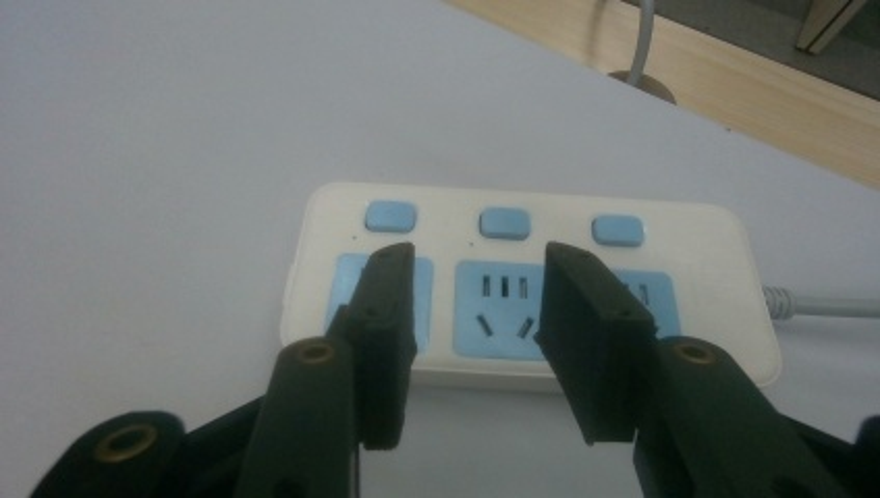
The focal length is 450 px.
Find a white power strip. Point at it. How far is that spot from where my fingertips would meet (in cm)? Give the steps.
Where the fingertips would meet: at (474, 283), depth ≈ 11.2 cm
White power strip: at (673, 250), depth ≈ 16.3 cm
Ahead = object depth - fingertip depth = 16.3 - 11.2 = 5.1 cm
Right of the fingertips ≈ 7.6 cm
Down from the fingertips ≈ -0.8 cm
Straight-line distance = √(ahead² + right² + down²) = √(5.1² + 7.6² + (-0.8)²) = 9.2 cm
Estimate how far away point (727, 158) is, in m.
0.22
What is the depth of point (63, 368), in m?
0.17
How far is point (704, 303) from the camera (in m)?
0.15
